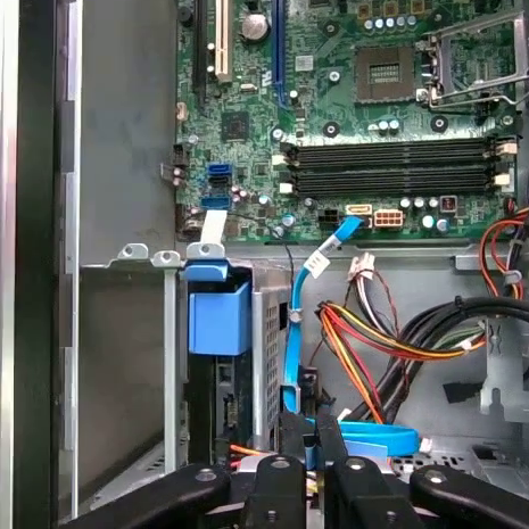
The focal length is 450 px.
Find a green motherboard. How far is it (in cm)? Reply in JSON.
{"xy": [312, 147], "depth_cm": 32.4}
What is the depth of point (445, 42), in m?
0.307
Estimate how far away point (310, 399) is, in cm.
30.8
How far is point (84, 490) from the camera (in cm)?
22.2
